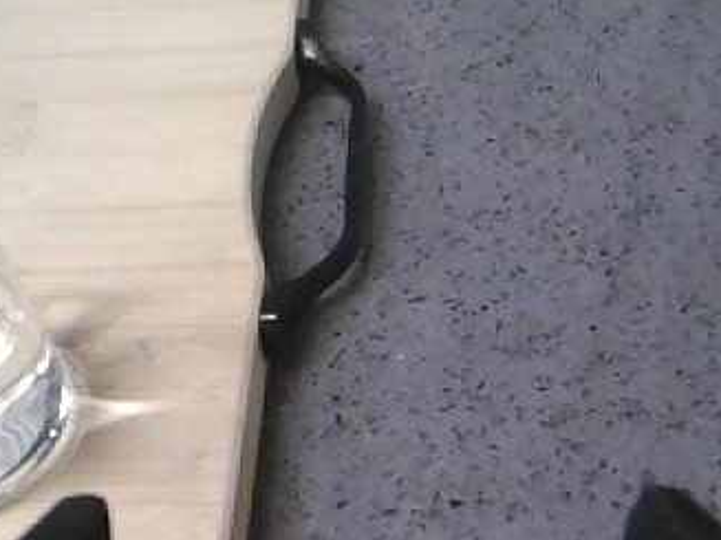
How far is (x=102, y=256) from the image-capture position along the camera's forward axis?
255 mm

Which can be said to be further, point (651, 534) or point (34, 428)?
point (34, 428)

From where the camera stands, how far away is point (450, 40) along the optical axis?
326mm

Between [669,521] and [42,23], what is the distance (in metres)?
0.26

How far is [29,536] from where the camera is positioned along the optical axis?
0.331 ft

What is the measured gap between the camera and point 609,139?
11.52 inches

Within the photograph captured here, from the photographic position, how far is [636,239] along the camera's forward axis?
268 mm

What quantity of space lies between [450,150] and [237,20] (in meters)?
0.07

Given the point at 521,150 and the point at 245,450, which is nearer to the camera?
the point at 245,450

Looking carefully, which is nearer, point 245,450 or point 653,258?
point 245,450

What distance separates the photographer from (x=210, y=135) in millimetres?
280

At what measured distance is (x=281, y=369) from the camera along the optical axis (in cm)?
25.3

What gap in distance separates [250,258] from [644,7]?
157 millimetres

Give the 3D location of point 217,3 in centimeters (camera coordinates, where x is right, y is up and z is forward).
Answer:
(-4.2, 7.8, 31.7)

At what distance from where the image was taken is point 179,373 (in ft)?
0.76

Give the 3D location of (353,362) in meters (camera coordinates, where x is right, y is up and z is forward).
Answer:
(-0.002, -0.022, 0.252)

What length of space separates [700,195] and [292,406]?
11.9 cm

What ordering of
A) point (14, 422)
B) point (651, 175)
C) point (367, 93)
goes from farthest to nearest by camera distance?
point (367, 93), point (651, 175), point (14, 422)

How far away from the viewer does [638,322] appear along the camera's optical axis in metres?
0.25

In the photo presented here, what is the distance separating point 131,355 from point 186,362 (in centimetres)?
1.3

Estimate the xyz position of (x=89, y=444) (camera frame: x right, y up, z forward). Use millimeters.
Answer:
(-55, -36, 222)

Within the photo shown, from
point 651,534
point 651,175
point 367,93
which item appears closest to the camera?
point 651,534

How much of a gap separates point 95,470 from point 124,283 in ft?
0.16
